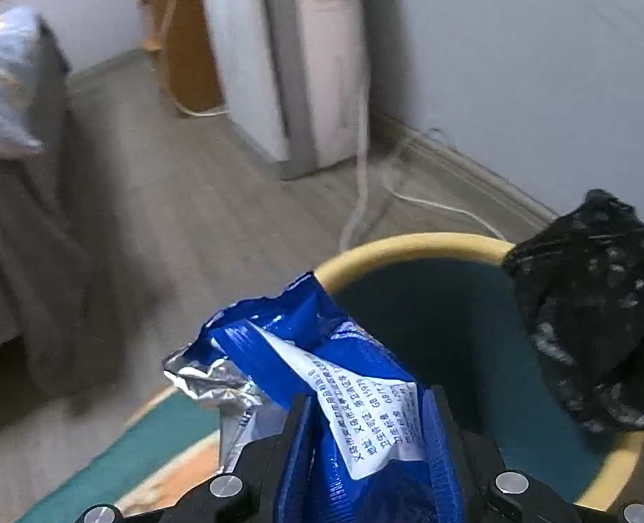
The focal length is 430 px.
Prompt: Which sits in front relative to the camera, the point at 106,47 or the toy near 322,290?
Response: I can't tell, because I don't see any toy.

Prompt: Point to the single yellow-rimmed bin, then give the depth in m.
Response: 406,249, 0.341 m

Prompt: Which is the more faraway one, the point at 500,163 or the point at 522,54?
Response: That would be the point at 500,163.

